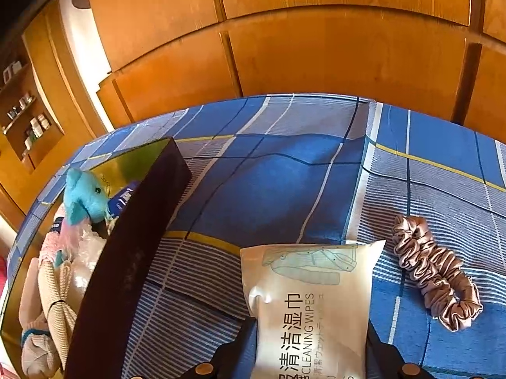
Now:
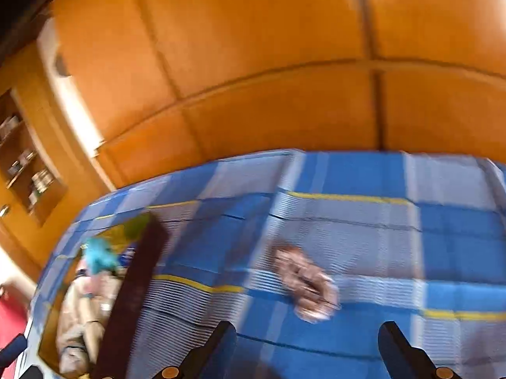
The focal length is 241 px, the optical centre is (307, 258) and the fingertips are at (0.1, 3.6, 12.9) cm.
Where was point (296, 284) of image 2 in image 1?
[426, 271]
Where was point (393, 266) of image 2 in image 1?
out of view
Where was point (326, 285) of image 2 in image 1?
[461, 277]
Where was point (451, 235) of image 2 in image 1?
out of view
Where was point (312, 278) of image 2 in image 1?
[444, 266]
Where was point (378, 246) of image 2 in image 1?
[491, 235]
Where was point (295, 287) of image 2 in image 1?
[424, 275]
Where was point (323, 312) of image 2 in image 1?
[468, 315]
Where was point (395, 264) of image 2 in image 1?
out of view
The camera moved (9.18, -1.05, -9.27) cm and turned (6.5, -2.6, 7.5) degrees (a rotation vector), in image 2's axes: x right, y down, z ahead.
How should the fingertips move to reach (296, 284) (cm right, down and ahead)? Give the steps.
Match in image 1: (426, 271)
Lens distortion: significant, but it mostly cancels in the depth
Corrected for the turn = (426, 271) rotated by (-6.5, 2.6, -7.5) degrees = (444, 282)
Disparity in x = 444 - 296 = 148 px
Pixels from centre = 444 - 307 = 137 px
Depth = (focal length · move right - pixels from centre · move ahead) / disparity = (241 · 9.18 - 137 · (-9.27)) / 148 = (2212.38 - (-1269.99)) / 148 = 3482.37 / 148 = 23.5 cm
Right of the camera = (x - centre x) · depth / focal length = (296 - 307) · 23.5 / 241 = -1.1 cm
Down from the camera = (y - centre y) · depth / focal length = (284 - 258) · 23.5 / 241 = 2.5 cm
Offset = (right, down, depth) - fingertips = (-1.1, 2.5, 23.5) - (0.1, 3.6, 12.9) = (-1.2, -1.1, 10.6) cm
If I closed now, would that point be between the fingertips? no
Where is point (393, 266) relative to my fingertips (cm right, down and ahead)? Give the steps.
Match in image 1: out of view, so can't triangulate
Estimated depth ≈ 23.6 cm
Right of the camera ≈ 8.9 cm
Down from the camera ≈ 0.8 cm
Offset = (right, down, depth) - fingertips = (8.9, 0.8, 23.6) - (0.1, 3.6, 12.9) = (8.8, -2.8, 10.7) cm
If I closed now, would that point be between the fingertips? no
